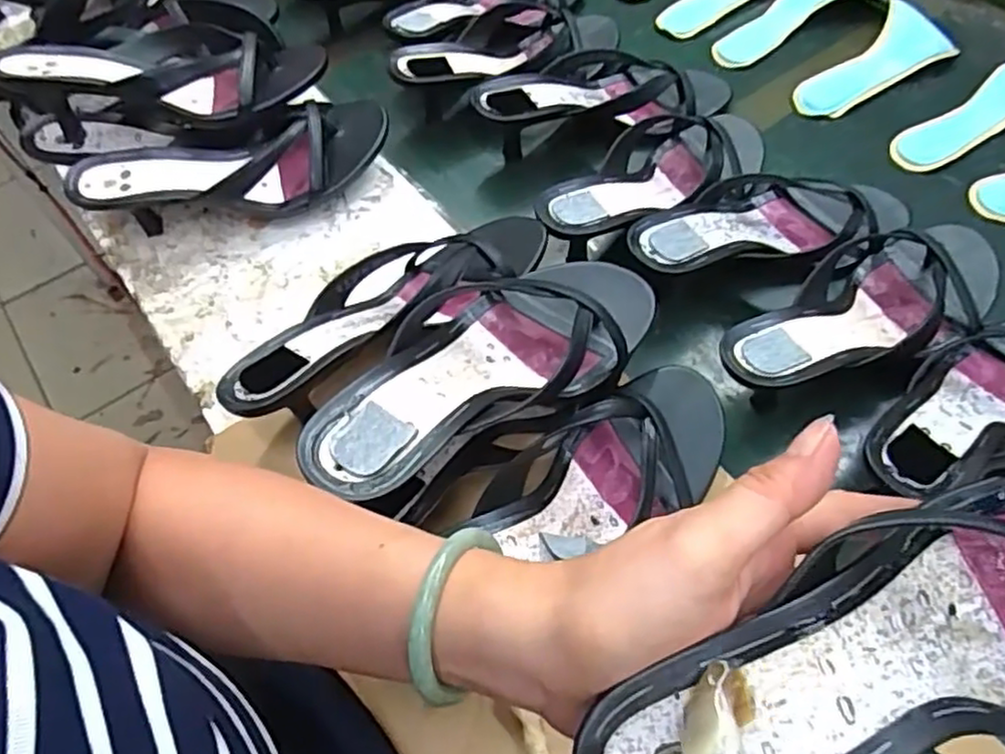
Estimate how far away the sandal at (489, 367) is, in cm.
39.6
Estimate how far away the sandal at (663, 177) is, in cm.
56.6
